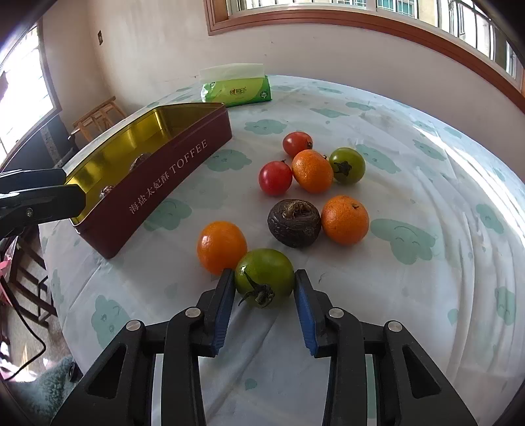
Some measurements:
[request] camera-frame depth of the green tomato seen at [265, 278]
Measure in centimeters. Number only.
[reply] 10.2
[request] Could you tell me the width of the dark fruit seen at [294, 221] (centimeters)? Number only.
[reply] 3.8
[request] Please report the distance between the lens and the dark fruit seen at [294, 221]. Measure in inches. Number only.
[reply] 5.4
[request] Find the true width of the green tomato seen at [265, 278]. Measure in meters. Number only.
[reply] 0.033
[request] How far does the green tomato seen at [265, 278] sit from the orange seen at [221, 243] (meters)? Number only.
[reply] 0.038
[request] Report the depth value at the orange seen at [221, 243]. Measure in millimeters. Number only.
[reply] 124
